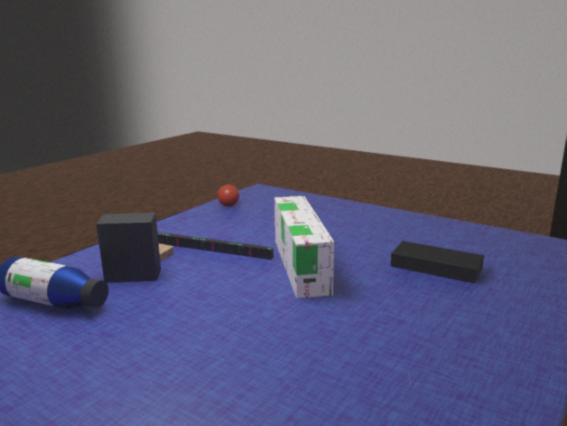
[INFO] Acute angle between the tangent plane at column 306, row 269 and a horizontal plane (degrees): 90 degrees
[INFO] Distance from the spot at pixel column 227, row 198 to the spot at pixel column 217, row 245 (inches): 7.5 in
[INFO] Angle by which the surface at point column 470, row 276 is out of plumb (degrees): 1 degree
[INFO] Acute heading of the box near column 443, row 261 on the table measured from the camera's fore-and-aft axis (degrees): 60 degrees
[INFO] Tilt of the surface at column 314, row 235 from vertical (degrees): 90 degrees
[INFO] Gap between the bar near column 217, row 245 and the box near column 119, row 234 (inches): 3.0 in
